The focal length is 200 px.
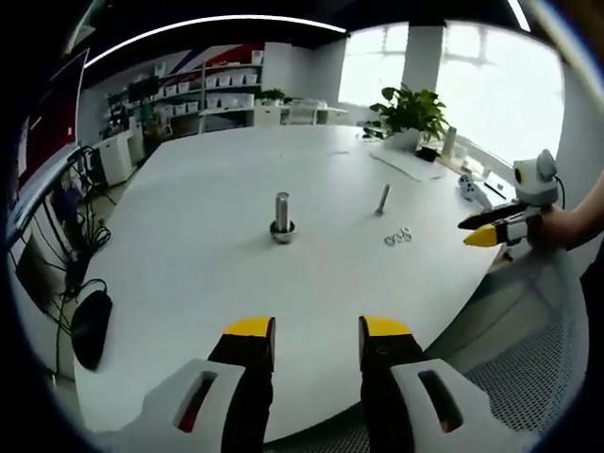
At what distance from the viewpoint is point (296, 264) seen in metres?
0.250

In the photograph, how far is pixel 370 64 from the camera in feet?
8.748

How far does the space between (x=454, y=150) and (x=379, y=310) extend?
1492 mm

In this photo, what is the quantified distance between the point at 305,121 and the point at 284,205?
3.113 metres

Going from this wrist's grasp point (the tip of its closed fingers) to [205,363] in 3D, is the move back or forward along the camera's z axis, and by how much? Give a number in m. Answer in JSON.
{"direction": "back", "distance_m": 0.068}

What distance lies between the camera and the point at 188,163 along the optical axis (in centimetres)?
50.2

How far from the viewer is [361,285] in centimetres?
23.3

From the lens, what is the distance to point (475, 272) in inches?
10.24

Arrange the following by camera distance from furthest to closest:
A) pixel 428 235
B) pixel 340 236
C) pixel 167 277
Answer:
pixel 428 235 > pixel 340 236 > pixel 167 277

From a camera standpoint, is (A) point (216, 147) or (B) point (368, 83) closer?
(A) point (216, 147)

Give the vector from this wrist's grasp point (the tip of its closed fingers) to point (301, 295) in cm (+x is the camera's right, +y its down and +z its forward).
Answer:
(-1.2, 2.4, 9.0)

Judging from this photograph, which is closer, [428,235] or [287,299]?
[287,299]

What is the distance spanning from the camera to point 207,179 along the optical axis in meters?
0.418

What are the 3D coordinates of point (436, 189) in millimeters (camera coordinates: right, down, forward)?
(380, -126, 530)

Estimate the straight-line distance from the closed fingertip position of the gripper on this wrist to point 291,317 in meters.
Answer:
0.081

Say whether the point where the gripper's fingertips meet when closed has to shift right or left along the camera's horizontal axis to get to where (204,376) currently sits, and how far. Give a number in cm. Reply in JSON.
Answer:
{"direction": "left", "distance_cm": 3.9}

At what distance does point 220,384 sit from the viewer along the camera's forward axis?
0.158ft

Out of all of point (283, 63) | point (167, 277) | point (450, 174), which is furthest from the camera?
point (283, 63)

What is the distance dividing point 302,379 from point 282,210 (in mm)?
194

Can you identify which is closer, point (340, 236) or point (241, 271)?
point (241, 271)

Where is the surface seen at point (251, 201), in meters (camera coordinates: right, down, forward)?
(-0.117, -0.052, 0.357)

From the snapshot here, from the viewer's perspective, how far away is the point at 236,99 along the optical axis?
2.571 meters

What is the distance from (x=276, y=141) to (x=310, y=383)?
78.2cm

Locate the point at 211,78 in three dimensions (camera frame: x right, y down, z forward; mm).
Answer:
(-2460, -3614, 3287)

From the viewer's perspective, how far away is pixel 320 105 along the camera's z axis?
9.316 ft

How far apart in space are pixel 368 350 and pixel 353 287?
6.40 inches

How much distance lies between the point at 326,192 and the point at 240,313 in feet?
0.968
